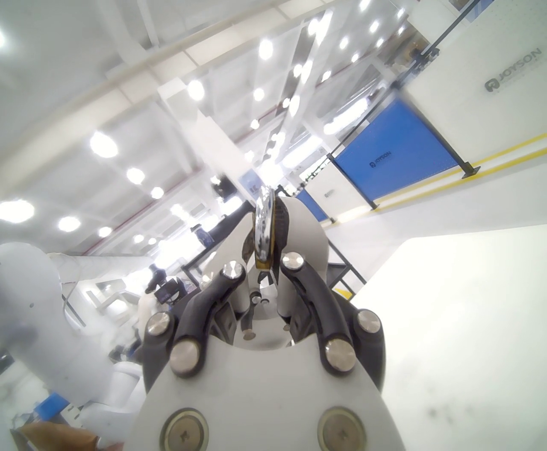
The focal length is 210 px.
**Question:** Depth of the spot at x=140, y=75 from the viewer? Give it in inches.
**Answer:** approx. 115.4in

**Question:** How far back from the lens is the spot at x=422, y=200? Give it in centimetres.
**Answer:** approx. 227.5cm

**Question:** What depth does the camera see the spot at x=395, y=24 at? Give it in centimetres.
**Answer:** approx. 504.3cm

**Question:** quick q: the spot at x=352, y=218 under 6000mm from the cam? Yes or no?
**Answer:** yes

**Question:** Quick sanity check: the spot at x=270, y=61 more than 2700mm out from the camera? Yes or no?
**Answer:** yes

